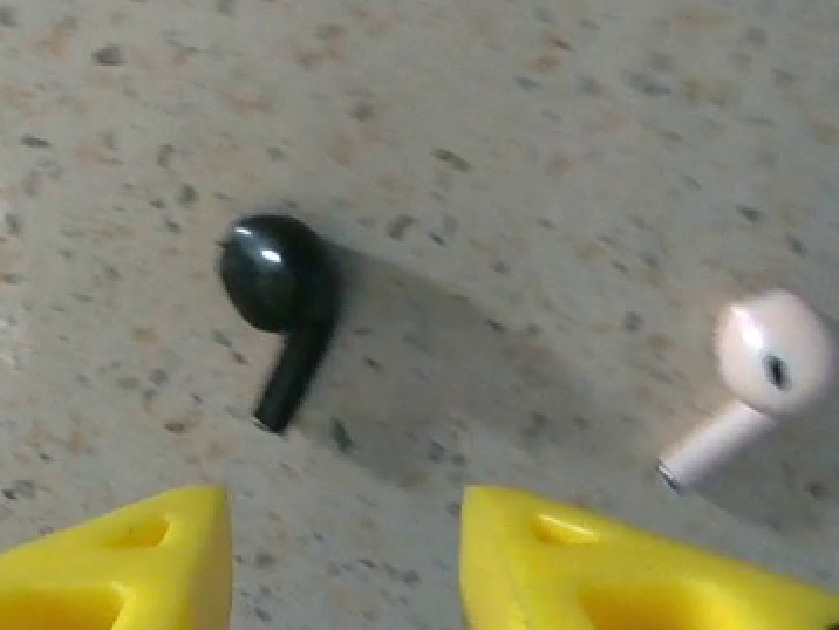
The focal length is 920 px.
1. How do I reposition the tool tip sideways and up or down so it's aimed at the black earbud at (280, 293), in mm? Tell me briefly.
8 mm left and 6 mm up in the gripper frame.
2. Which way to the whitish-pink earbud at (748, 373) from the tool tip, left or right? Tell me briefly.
The answer is right.
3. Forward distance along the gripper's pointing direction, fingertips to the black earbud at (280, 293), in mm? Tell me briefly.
The black earbud at (280, 293): 35 mm.
